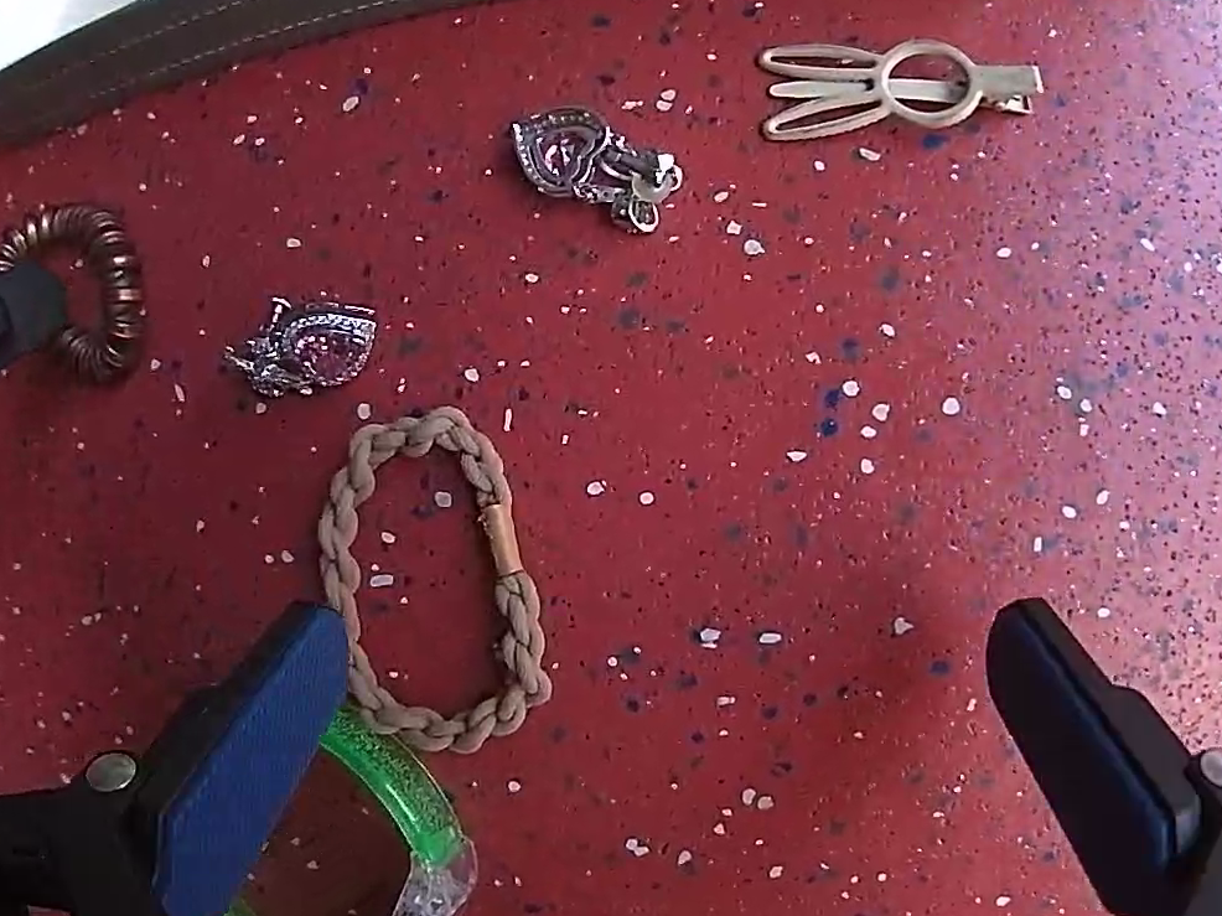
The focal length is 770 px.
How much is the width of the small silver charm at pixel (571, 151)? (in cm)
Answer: 1.5 centimetres.
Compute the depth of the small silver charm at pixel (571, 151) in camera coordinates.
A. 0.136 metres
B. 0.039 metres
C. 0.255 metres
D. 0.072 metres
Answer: A.
